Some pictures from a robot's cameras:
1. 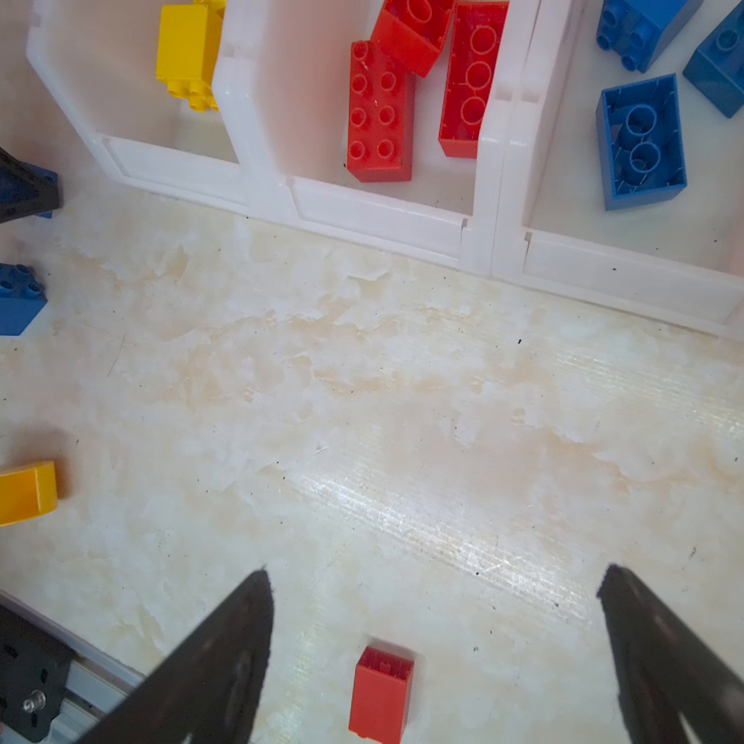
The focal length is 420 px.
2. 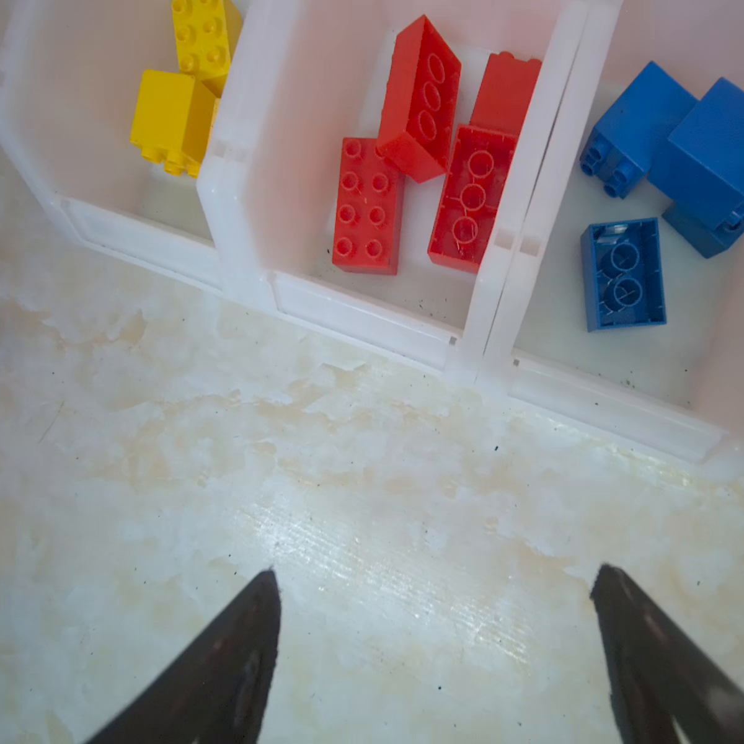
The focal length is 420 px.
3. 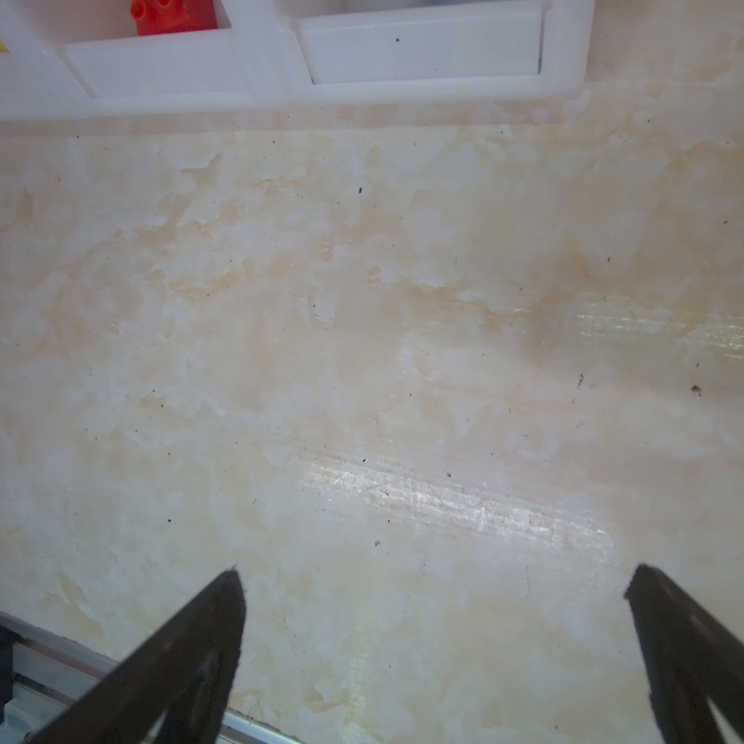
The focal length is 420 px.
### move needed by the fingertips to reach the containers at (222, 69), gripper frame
8.7 cm to the left, 10.9 cm up and 14.7 cm forward

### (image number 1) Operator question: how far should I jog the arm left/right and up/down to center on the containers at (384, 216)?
2.2 cm to the left and 5.3 cm up

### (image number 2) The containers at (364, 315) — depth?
19.7 cm

